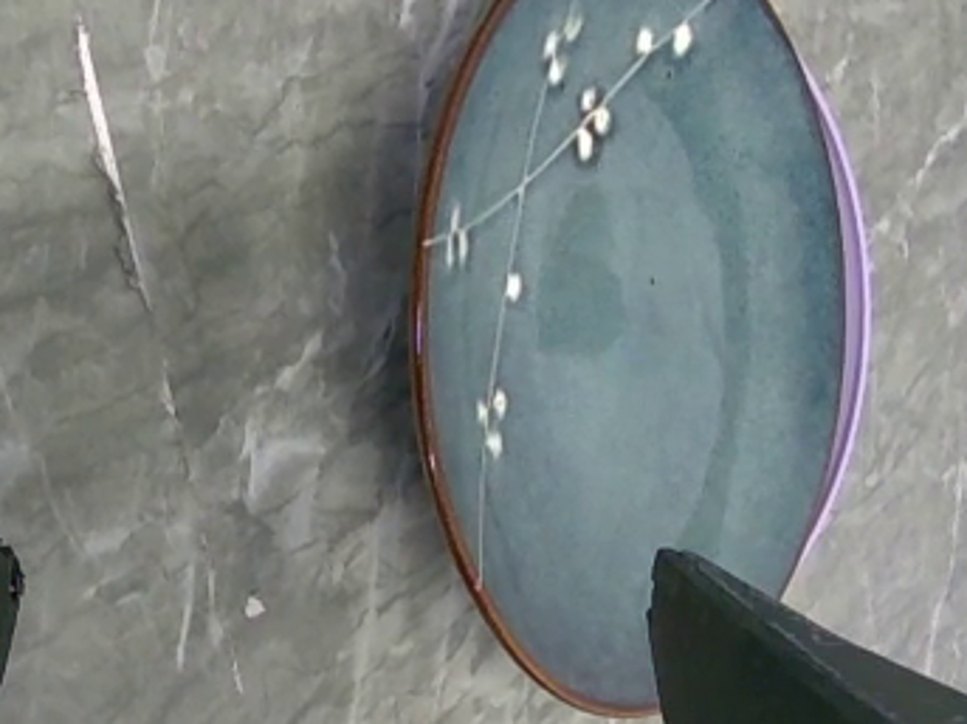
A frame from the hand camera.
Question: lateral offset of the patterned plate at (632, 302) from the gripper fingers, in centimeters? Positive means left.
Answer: -7.8

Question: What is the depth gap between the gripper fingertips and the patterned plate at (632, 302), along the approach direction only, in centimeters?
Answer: 15.1

